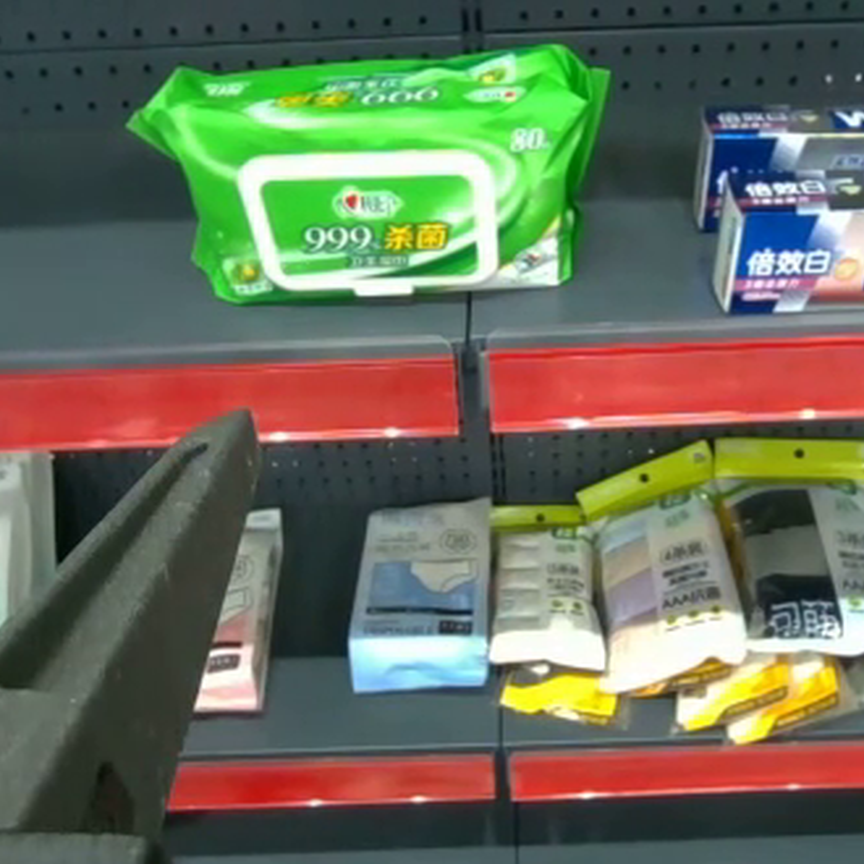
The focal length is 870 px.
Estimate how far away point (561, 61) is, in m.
0.403
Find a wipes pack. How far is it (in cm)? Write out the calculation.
Position in the image: (370, 176)
Endpoints: (188, 189), (585, 163)
Size in the image = sqrt((585 - 188)^2 + (189 - 163)^2) = 398 px
Physical size ≈ 18.5 cm
Distance = focal length * physical size / size in the image = 870 * 18.5 / 398 = 40.4 cm
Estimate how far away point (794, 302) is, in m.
0.424
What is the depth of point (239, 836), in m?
1.033
